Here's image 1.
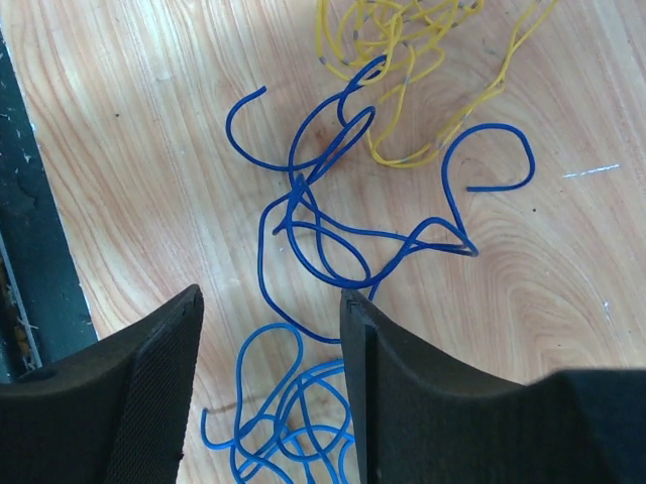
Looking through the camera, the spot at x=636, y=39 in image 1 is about 0.18 m away.
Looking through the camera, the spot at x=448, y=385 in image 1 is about 0.07 m away.
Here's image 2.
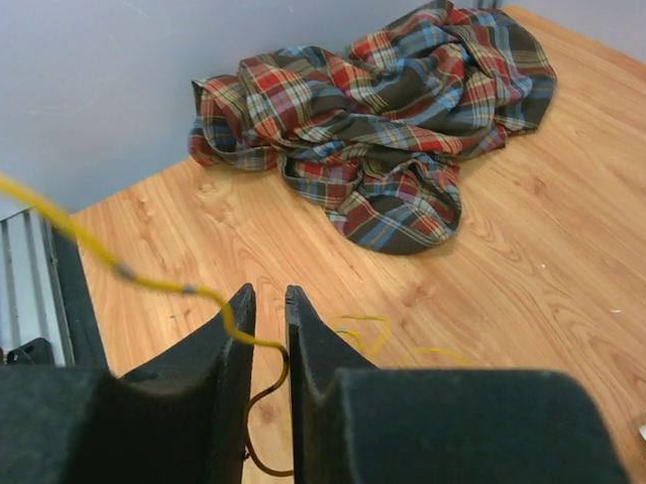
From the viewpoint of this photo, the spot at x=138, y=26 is 0.46 m away.
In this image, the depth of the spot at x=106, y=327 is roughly 0.42 m.
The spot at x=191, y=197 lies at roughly 0.52 m from the camera.
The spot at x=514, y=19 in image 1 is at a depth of 0.18 m.
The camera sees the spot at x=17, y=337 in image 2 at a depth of 0.43 m.
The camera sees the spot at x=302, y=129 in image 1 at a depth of 0.18 m.
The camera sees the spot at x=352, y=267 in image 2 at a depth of 0.43 m.
